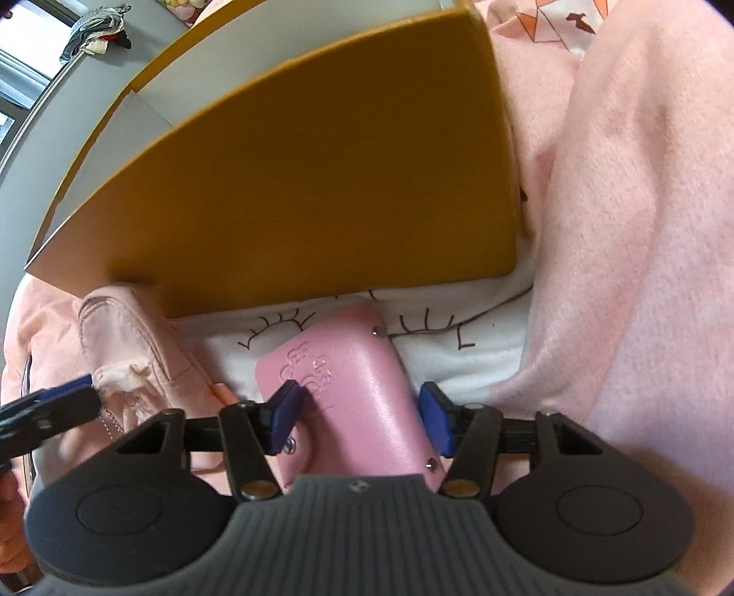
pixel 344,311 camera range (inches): 6.4
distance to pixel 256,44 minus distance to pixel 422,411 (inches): 3.5
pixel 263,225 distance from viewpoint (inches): 4.9
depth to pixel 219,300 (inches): 7.7
